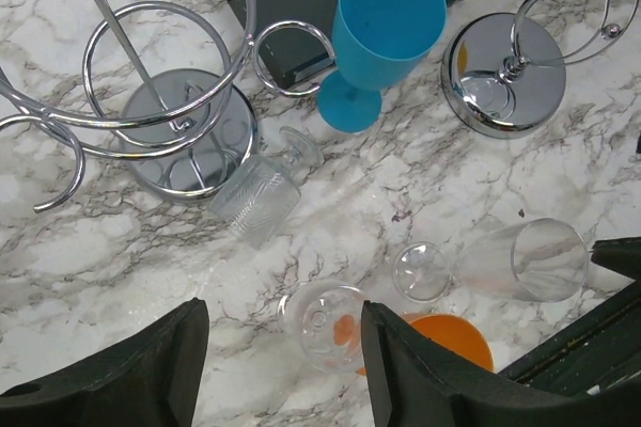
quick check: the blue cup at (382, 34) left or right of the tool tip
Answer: right
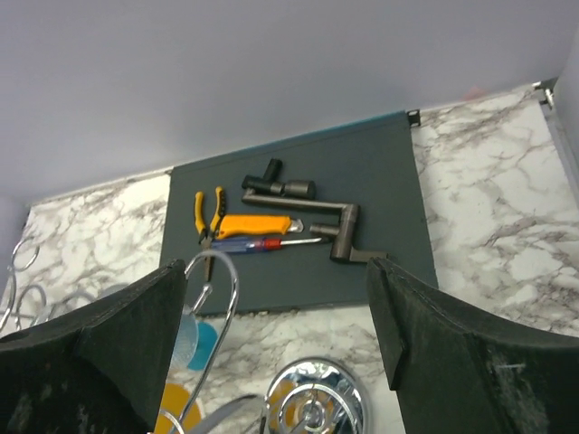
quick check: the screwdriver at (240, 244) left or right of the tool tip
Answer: left
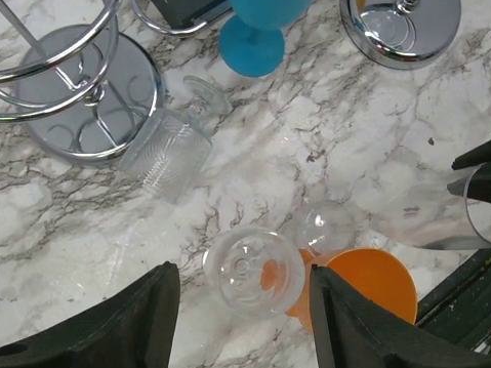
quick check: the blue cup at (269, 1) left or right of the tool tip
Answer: right
